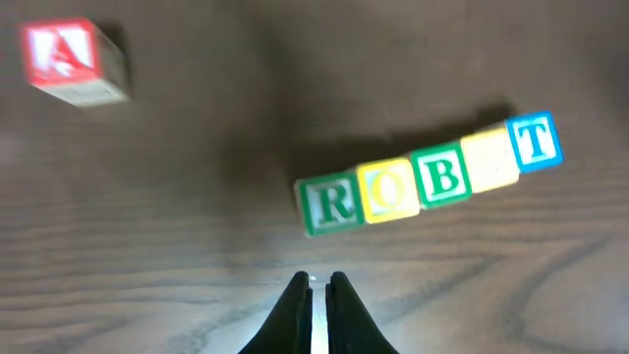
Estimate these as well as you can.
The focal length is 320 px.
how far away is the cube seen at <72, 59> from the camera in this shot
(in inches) 5.8 inches.
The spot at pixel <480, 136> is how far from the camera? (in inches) 6.9 inches.
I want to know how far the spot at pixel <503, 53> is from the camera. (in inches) 8.5 inches.
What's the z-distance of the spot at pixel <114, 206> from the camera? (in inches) 6.8 inches.
